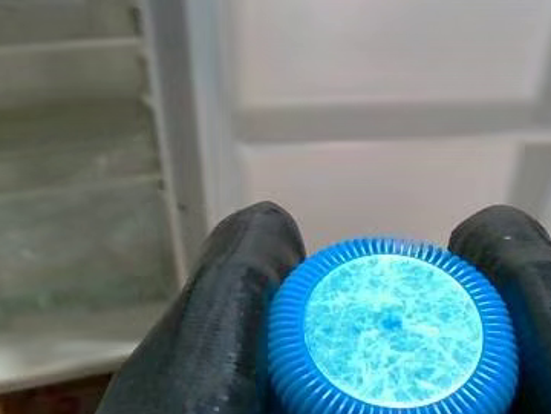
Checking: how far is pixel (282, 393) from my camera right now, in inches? 2.6 in
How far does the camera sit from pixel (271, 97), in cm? 56.6 cm
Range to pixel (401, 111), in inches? 22.9 in
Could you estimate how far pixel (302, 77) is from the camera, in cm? 56.0 cm
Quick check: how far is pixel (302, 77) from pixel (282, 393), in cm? 51.3 cm
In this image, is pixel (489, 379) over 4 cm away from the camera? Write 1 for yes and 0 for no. 1
